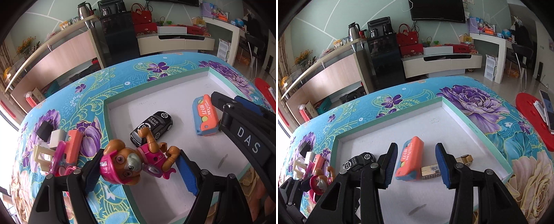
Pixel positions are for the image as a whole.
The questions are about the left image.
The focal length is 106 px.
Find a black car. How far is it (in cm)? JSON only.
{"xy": [155, 126], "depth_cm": 14.4}
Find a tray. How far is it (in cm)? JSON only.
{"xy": [155, 93], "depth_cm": 22.0}
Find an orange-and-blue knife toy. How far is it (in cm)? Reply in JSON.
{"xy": [206, 117], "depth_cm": 14.5}
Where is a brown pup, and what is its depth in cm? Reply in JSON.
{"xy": [128, 164], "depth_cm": 8.0}
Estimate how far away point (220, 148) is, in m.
0.131
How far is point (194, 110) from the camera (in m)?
0.162
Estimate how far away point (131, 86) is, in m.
0.247
